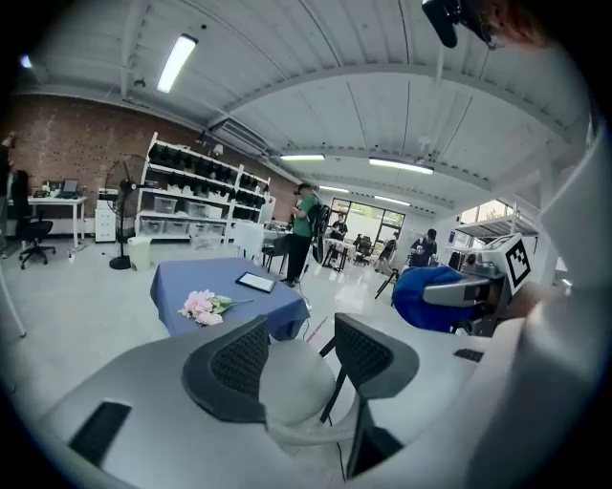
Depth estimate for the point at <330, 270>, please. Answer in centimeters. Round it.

The depth is 357 centimeters.

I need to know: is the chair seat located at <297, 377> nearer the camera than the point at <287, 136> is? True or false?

true

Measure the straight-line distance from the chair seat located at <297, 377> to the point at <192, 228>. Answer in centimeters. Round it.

About 330 centimeters, straight-line.

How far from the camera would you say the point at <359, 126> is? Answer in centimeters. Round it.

199 centimeters.

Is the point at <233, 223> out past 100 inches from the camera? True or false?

true

